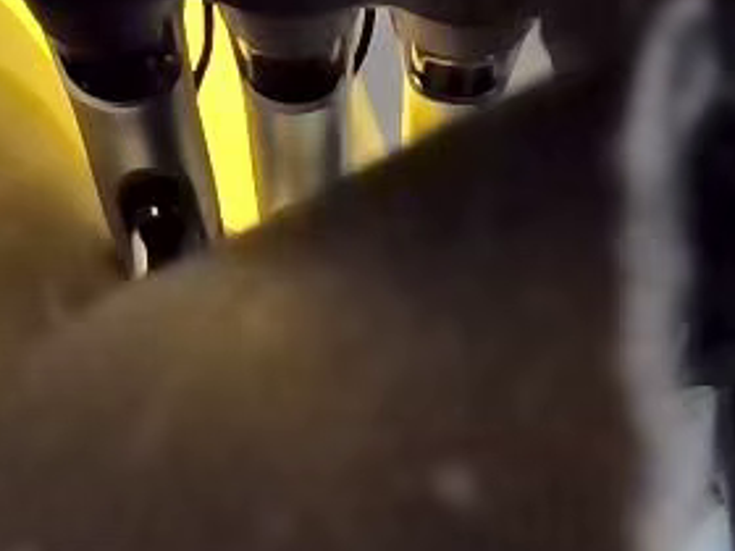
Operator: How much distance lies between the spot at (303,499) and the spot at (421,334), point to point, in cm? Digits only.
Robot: 1.8
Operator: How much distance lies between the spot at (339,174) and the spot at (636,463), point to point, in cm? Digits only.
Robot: 7.4
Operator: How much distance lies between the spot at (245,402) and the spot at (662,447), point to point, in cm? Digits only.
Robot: 3.7
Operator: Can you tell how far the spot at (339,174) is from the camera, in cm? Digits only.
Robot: 12.3
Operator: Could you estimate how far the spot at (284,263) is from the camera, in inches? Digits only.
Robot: 3.1
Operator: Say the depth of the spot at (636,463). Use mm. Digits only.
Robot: 60
